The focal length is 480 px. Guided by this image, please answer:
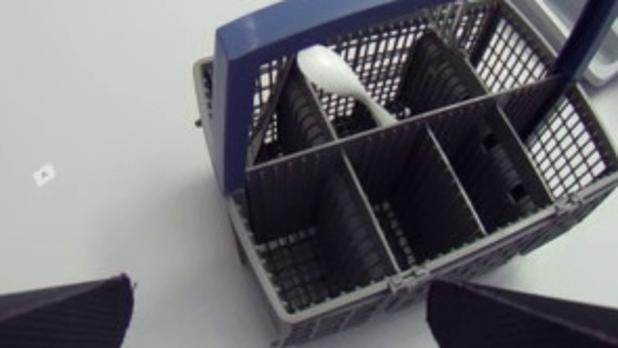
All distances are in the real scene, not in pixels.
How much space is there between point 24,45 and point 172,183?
0.239 metres

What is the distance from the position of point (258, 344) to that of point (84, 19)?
355mm

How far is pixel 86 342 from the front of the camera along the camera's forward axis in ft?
0.256

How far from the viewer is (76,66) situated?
0.397 m

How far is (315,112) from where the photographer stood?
258 mm

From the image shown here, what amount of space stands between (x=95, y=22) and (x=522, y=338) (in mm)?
468

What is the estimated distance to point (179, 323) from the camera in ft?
0.986

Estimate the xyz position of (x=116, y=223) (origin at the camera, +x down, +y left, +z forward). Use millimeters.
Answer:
(37, 142, 330)

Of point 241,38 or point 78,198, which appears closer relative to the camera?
point 241,38

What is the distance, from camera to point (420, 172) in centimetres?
27.1

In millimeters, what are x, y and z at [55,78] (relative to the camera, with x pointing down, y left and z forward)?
(-89, 233, 388)

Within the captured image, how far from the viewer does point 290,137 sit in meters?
0.290

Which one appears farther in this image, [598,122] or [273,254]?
[273,254]

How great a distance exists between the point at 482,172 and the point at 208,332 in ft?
0.673

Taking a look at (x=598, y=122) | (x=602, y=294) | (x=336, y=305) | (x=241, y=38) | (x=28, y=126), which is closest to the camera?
(x=241, y=38)

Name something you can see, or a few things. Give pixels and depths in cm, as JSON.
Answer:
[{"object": "blue handle", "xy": [415, 1], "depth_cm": 14.9}, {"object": "white utensil", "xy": [332, 78], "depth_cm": 26.4}, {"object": "basket", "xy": [415, 164], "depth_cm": 27.3}]

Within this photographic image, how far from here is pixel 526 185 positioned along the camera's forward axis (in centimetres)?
25.4

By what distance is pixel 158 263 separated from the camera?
12.55 inches
